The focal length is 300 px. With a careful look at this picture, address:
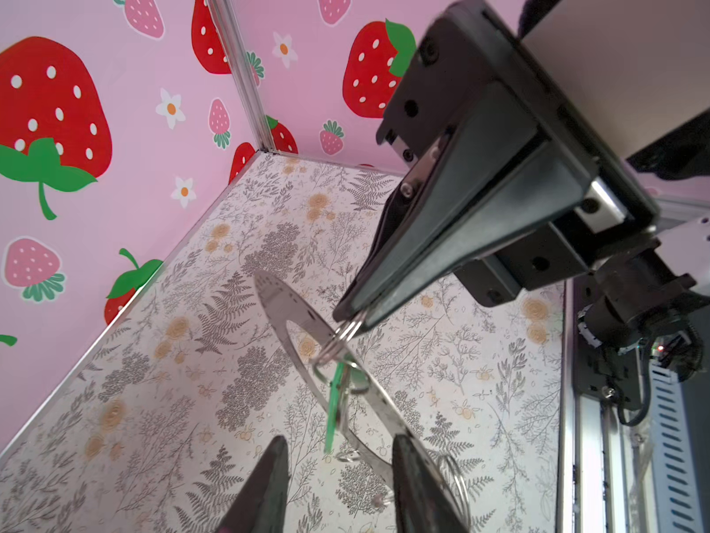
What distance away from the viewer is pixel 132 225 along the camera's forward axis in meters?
0.550

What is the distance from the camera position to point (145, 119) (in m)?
0.538

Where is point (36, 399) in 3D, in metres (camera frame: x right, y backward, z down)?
(-0.524, -0.455, 0.204)

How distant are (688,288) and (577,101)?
346 millimetres

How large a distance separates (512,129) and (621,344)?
1.531 feet

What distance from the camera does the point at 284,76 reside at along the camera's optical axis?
68.8 cm

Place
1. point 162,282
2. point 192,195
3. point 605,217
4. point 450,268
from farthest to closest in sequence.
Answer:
point 192,195 → point 162,282 → point 605,217 → point 450,268

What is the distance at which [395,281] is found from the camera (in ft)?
0.280

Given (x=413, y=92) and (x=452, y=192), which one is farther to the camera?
(x=413, y=92)

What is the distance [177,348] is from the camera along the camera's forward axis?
0.487 meters

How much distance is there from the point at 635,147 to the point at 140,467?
1.856ft

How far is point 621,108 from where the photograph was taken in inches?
3.92

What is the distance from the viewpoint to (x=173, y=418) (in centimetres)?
42.3

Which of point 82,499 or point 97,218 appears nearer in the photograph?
point 82,499

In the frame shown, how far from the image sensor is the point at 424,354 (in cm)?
45.0

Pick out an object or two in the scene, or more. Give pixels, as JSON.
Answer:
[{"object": "keyring", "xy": [279, 300]}, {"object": "green key", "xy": [333, 405]}]

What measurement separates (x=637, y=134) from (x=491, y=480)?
15.29 inches

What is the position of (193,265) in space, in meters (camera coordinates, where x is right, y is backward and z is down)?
(-0.330, -0.590, -0.001)
